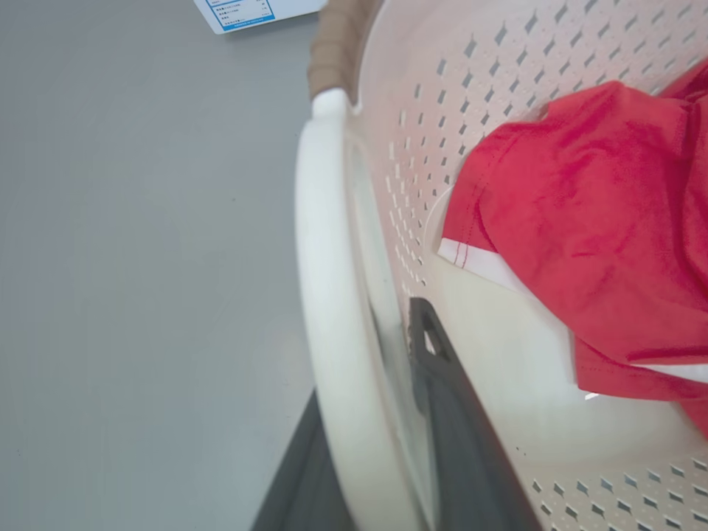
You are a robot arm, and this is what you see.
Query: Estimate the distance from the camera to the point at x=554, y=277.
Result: From where the picture was taken, the point at x=554, y=277 is about 0.180 m away.
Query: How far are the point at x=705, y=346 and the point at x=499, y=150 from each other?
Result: The actual distance between the point at x=705, y=346 and the point at x=499, y=150 is close to 0.144 m.
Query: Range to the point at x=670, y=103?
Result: The photo places the point at x=670, y=103 at a depth of 0.170 m.
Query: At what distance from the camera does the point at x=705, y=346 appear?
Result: The camera is separated from the point at x=705, y=346 by 0.152 m.
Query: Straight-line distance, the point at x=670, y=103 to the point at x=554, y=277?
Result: The point at x=670, y=103 and the point at x=554, y=277 sit about 0.111 m from each other.
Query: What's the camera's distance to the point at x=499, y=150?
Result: The point at x=499, y=150 has a depth from the camera of 0.189 m.
